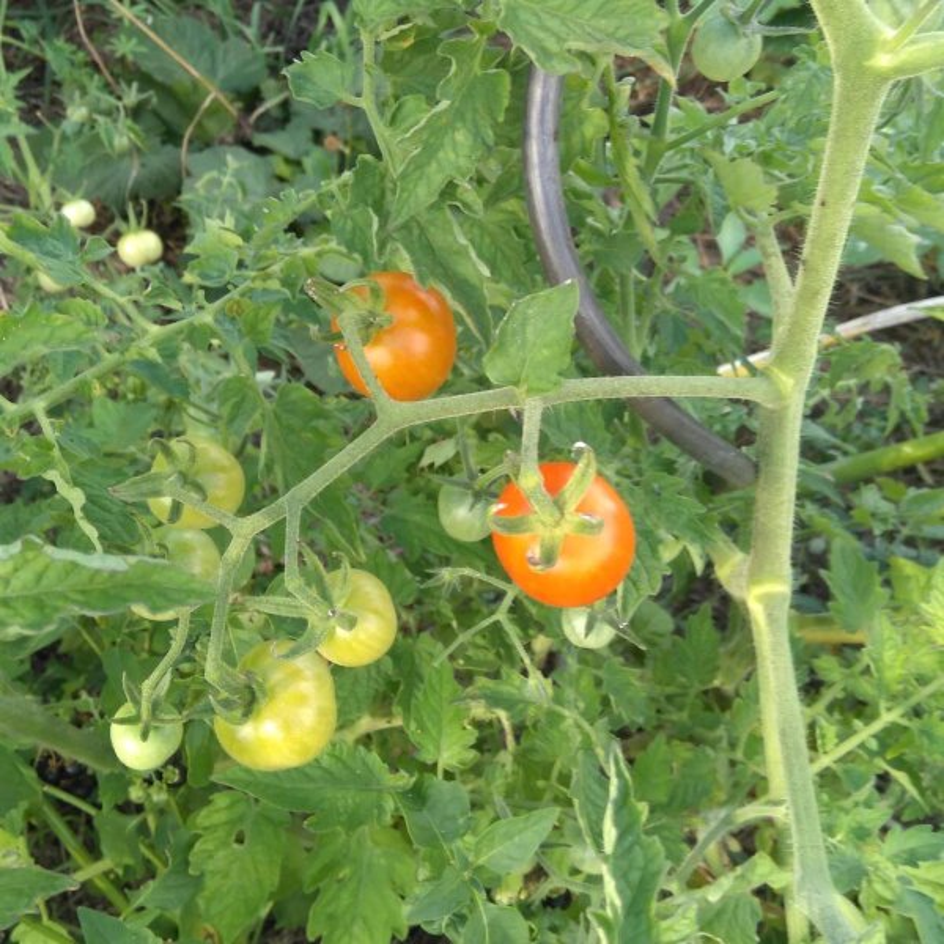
I'm curious how wide the ripe orange tomato located at (576, 551) is. Use millimeters. Just the number.
35

Checking: how far is the black irrigation tube from my camera right now, in millimeters? Just the number.
419

Please estimate how far the small green tomato located at (140, 744) lies from the thick green stem located at (785, 475). Use millimeters. Just the number.
184

